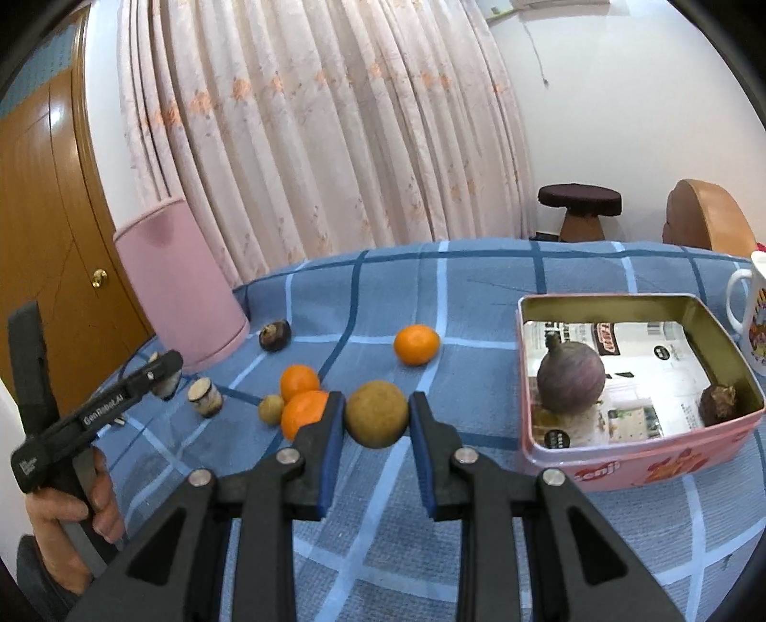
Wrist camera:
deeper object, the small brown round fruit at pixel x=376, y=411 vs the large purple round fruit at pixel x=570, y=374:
The large purple round fruit.
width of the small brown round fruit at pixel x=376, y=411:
2.7cm.
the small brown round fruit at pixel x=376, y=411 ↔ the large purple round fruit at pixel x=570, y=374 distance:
12.5cm.
